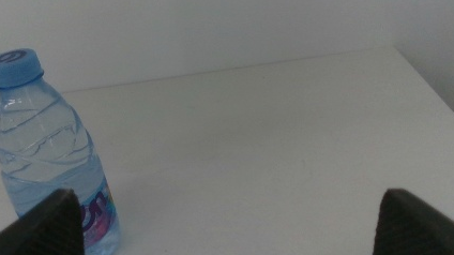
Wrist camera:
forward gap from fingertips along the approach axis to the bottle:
18 centimetres
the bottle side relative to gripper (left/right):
left
